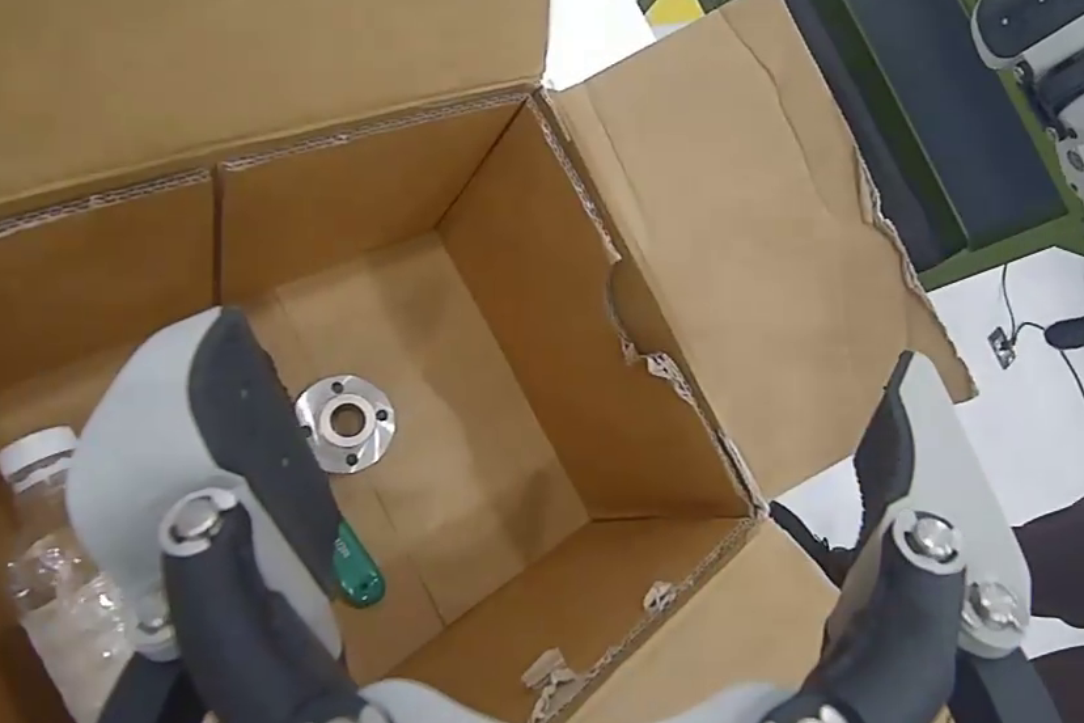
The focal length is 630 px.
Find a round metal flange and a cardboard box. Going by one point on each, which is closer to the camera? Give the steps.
Round metal flange: at (346, 415), depth ≈ 36.3 cm
Cardboard box: at (142, 26), depth ≈ 18.0 cm
Depths: 18.0 < 36.3
Closer: cardboard box
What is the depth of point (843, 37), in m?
1.13
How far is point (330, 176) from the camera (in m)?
0.26
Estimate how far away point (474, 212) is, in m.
0.37
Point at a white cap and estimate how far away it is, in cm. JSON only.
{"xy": [55, 444], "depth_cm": 25.8}
